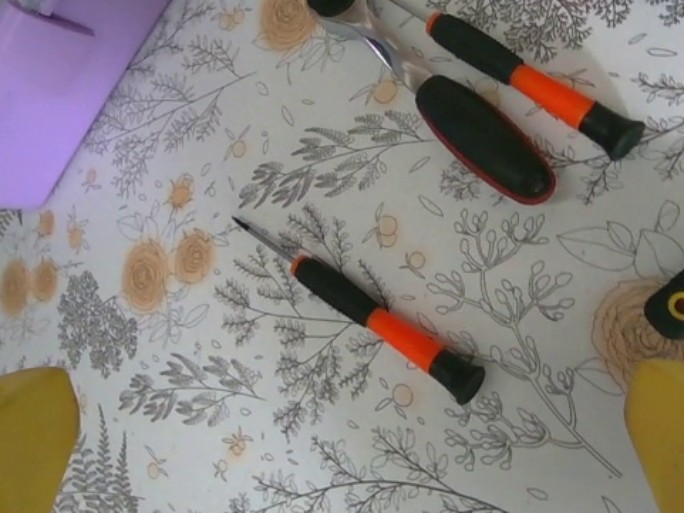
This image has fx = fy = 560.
**If the photo were rotated 90 degrees clockwise, which would be further right: the orange-and-black screwdriver at 371,326 or the ratchet at 455,110?**
the ratchet

**Is the horizontal gap from the ratchet at 455,110 to the right edge bigger than half the image width?**
no

